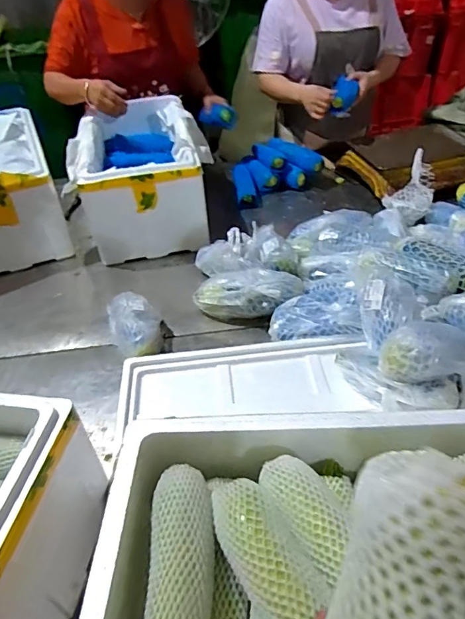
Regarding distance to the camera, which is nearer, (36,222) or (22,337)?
(22,337)

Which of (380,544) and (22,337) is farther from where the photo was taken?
(22,337)

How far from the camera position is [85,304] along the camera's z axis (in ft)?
3.62

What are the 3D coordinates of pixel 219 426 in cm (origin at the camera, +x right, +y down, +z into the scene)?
(-1.5, 13.4, 52.8)

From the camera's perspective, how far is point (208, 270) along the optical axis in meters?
1.12

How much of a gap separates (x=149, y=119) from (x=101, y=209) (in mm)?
489

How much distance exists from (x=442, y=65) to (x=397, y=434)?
100.66 inches

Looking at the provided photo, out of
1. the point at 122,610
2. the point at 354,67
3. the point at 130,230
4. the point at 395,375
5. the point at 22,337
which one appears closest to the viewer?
the point at 122,610

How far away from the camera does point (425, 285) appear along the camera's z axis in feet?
2.84

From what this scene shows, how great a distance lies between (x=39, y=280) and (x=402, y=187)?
0.99 meters

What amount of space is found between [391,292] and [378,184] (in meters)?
0.56

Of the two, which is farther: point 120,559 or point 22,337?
point 22,337

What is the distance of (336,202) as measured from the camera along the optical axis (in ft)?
4.50

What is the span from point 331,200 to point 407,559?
1298 millimetres

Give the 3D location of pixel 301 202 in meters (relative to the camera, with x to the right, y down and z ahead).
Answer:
(0.206, -0.319, 1.390)

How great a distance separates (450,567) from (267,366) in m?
0.70

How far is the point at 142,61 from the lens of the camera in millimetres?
1411

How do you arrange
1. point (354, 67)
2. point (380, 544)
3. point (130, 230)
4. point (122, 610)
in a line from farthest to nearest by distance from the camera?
point (354, 67) → point (130, 230) → point (122, 610) → point (380, 544)

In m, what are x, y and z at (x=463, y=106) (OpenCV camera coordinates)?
(0.763, -0.669, 1.529)

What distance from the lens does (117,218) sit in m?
1.15

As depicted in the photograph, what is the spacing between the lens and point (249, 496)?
466 millimetres

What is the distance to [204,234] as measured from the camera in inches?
47.82

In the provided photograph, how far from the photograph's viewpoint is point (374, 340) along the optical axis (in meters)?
0.82
